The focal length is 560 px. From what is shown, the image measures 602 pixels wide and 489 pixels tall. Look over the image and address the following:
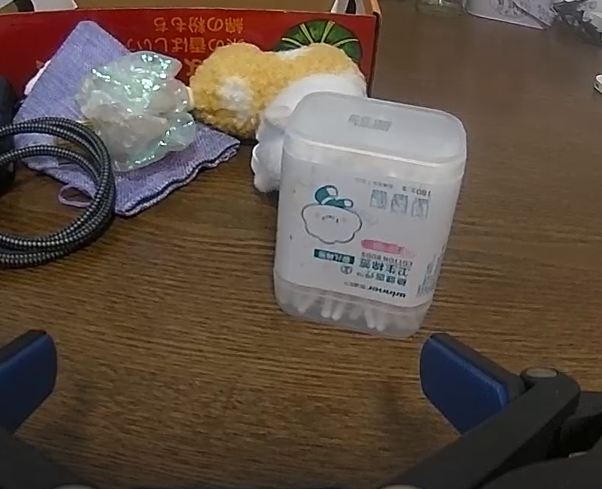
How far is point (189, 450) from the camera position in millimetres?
182

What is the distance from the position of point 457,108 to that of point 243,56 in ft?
0.577

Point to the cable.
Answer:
(29, 188)

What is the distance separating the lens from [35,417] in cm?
18.3

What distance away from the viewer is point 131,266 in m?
0.252

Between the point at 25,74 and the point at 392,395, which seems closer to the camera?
the point at 392,395

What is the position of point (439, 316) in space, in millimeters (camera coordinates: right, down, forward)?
(61, 32, 239)

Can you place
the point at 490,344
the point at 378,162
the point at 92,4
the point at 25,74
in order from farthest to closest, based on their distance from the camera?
the point at 92,4 → the point at 25,74 → the point at 490,344 → the point at 378,162

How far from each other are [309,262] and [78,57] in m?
0.226

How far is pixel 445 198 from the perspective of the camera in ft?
0.609

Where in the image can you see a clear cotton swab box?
[364,211]

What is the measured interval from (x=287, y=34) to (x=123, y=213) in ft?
0.535

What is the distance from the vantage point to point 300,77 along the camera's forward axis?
0.297 meters

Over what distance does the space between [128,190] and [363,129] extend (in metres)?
0.144

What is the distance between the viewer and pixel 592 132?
0.396m

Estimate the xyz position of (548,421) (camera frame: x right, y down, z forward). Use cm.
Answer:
(3.9, 2.8, 7.8)

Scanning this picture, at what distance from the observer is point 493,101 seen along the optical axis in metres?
0.422

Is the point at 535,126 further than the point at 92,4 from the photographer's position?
No

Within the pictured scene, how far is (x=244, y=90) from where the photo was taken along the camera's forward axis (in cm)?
31.1
